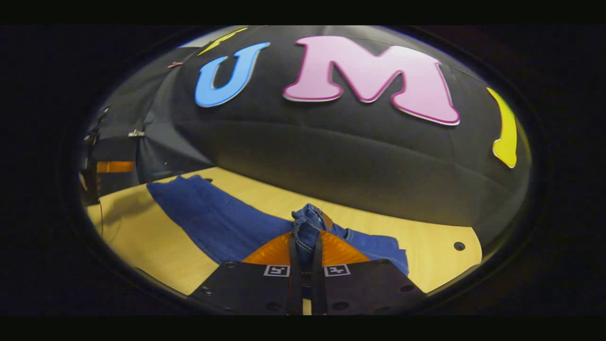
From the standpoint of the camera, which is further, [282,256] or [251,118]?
[251,118]

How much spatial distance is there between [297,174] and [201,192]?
282 mm

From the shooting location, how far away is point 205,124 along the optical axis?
468mm

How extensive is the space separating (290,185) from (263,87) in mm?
336

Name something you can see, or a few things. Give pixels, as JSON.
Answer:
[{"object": "table", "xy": [142, 246]}]

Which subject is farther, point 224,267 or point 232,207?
point 232,207

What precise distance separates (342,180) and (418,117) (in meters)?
0.257

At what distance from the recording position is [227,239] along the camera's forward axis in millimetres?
235

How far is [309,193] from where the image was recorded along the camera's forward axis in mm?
449

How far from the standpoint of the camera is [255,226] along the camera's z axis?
0.278 meters

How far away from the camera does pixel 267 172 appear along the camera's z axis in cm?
47.4

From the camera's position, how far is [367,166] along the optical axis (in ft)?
1.093

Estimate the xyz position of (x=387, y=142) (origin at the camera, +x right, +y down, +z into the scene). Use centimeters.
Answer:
(18.0, -7.8, 28.4)

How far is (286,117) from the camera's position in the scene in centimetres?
35.0

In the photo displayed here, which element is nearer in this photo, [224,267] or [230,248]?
[224,267]

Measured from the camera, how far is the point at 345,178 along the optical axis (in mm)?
375

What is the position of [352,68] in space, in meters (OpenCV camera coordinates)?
(0.106, -0.260, 0.238)

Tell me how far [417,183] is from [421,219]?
147 mm
